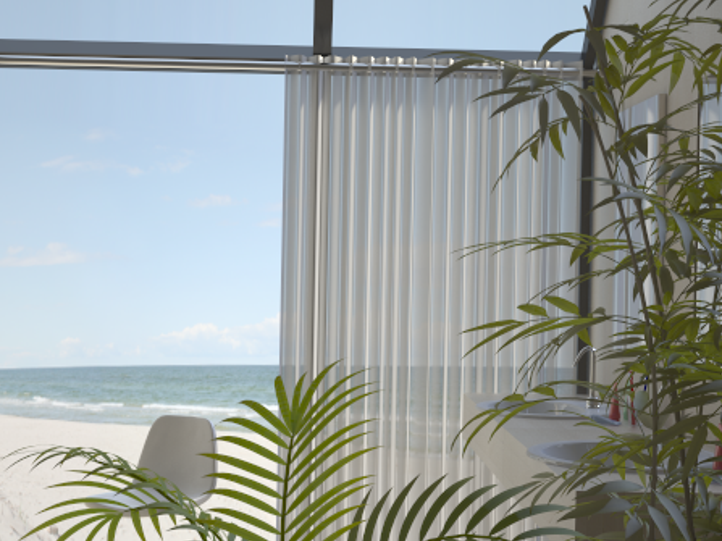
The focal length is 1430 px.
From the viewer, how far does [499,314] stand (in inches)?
227

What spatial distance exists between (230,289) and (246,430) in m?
1.59

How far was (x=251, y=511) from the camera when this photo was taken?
16085 millimetres

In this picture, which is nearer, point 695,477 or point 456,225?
point 695,477

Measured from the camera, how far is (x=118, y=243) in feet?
52.4

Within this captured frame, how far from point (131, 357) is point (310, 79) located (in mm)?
10670

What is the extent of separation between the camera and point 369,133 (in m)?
5.68

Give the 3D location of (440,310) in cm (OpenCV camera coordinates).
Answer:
(32, 16, 571)

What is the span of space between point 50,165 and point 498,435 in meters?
12.0

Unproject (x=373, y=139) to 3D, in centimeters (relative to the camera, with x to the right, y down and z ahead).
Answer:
(5, -53, 575)

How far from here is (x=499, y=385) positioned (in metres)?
5.77

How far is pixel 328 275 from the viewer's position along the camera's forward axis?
5694 mm

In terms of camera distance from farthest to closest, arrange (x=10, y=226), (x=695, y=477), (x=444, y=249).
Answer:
(x=10, y=226) → (x=444, y=249) → (x=695, y=477)

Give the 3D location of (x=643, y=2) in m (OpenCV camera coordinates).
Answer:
(0.99, -0.94, 5.00)

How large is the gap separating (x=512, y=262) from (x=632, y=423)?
4.17 ft

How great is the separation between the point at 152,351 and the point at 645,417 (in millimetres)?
13886

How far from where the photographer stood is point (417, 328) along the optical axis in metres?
5.74

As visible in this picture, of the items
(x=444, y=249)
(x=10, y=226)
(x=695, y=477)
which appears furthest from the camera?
(x=10, y=226)

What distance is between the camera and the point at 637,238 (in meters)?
4.92

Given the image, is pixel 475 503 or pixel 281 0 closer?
pixel 475 503

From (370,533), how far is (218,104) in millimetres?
14195

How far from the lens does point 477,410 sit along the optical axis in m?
5.17

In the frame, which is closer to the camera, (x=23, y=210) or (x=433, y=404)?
(x=433, y=404)
